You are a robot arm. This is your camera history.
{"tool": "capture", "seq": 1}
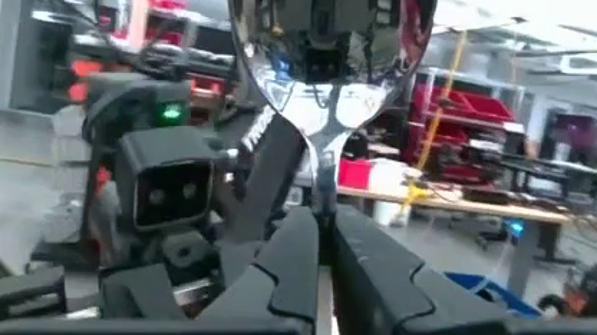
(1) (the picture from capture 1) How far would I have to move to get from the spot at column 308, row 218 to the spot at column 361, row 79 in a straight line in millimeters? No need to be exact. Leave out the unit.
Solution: 32
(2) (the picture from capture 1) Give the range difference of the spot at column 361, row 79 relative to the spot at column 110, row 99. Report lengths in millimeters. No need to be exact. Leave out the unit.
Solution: -176
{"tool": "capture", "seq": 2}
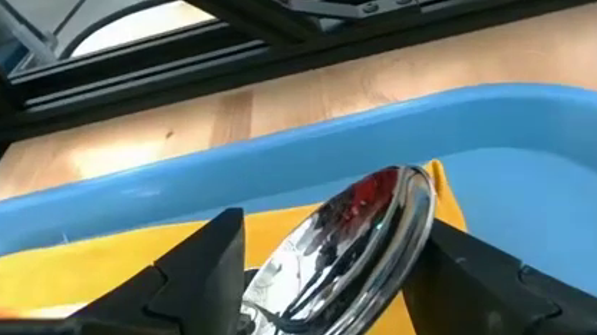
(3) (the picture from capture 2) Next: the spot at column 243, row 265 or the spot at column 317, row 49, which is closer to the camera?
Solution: spot at column 243, row 265
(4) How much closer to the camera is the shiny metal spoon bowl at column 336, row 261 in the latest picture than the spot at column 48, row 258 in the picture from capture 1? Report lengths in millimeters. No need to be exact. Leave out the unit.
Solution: 2213
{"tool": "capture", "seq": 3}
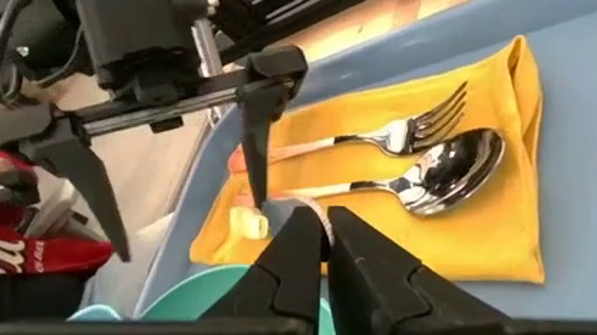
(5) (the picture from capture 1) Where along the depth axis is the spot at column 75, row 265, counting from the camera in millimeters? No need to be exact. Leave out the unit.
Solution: 2307
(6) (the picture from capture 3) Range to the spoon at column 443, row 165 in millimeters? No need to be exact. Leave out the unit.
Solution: 216
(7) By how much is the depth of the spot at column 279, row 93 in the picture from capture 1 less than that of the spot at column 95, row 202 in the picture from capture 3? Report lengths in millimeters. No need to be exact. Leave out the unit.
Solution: 153
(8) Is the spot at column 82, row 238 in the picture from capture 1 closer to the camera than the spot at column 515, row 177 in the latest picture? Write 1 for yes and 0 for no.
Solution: 0
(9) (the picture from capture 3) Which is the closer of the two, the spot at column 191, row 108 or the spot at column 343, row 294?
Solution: spot at column 343, row 294
